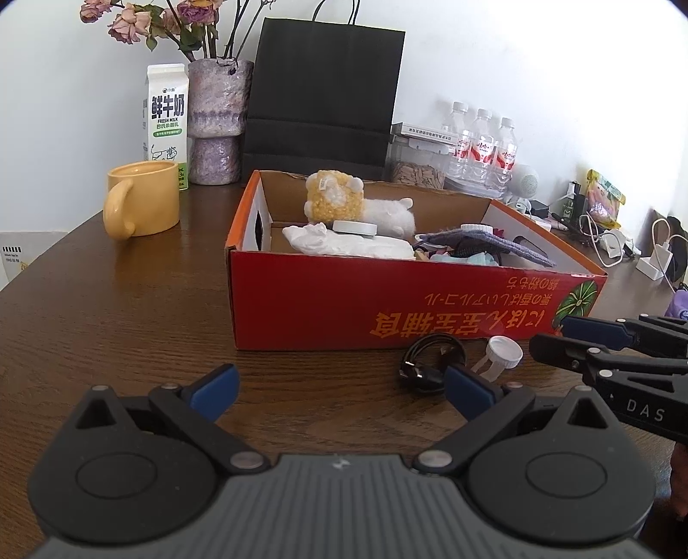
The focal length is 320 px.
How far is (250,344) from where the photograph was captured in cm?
19.4

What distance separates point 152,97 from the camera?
381 mm

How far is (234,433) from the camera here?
0.145m

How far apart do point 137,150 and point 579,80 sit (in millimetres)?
1113

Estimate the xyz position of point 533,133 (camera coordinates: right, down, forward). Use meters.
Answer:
(0.469, -0.376, 0.620)

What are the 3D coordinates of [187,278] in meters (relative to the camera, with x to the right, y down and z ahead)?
(-0.137, -0.008, 0.261)

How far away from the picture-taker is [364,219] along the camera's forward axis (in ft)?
1.095

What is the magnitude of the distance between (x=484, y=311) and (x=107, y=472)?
0.225 metres

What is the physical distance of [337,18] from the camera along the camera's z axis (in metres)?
0.471

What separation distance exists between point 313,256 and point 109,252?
0.880 feet

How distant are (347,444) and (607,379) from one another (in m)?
0.131

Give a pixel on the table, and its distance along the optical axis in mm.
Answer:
[129, 323], 200 mm

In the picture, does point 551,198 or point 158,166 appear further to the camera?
point 551,198

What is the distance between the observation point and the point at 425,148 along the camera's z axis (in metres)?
0.519

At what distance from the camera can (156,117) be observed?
1.328 feet

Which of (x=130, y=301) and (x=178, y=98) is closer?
(x=130, y=301)

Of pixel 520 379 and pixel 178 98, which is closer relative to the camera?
pixel 520 379

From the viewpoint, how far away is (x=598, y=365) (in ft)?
0.391
